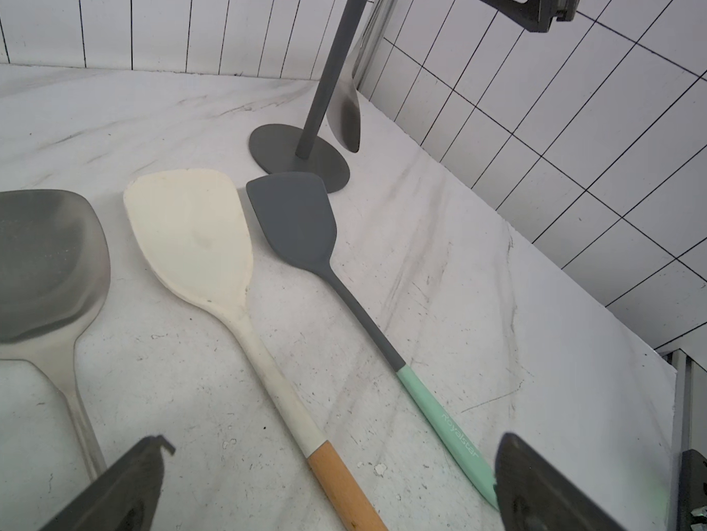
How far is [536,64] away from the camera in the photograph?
569 millimetres

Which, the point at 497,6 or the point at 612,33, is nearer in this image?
the point at 497,6

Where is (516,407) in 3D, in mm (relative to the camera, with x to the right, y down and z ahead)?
(145, 121, 340)

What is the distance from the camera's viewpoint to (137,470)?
0.080 m

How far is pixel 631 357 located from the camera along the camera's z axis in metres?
0.490

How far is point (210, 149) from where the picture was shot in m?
0.379

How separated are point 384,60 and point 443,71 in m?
0.136

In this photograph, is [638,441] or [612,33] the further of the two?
[612,33]

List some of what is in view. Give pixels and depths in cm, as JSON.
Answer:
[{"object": "mint handle", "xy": [449, 438], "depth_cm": 27.7}]

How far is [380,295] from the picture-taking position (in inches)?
13.94

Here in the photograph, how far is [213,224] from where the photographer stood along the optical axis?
0.920ft

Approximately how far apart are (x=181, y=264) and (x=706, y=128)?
0.634m

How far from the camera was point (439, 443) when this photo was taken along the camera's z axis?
0.917 feet

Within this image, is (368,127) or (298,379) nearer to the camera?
(298,379)

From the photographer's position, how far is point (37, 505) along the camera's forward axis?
15.3 cm

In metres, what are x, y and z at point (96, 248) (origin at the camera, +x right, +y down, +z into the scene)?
(-0.176, -0.011, 0.217)

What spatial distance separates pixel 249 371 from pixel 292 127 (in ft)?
1.156

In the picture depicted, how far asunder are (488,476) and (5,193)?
0.375 meters
